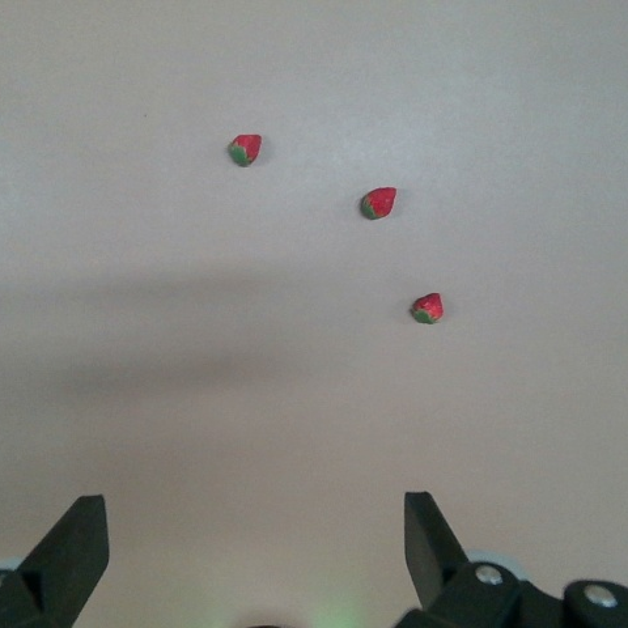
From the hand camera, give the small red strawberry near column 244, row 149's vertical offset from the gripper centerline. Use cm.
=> up 19
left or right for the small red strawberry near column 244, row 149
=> left
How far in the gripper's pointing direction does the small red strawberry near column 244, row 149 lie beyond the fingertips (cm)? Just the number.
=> 40
